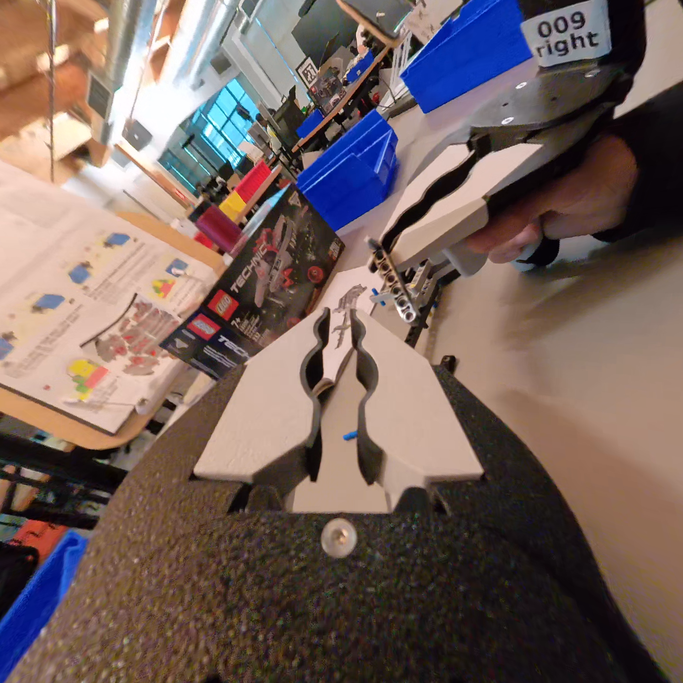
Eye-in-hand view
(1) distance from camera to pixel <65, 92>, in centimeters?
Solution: about 427.9 cm
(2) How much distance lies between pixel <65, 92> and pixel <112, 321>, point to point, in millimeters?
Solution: about 6547 mm
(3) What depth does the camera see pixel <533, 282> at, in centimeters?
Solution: about 23.5 cm
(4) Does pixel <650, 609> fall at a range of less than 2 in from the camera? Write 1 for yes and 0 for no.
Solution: 0
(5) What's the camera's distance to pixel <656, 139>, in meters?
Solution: about 0.157 m
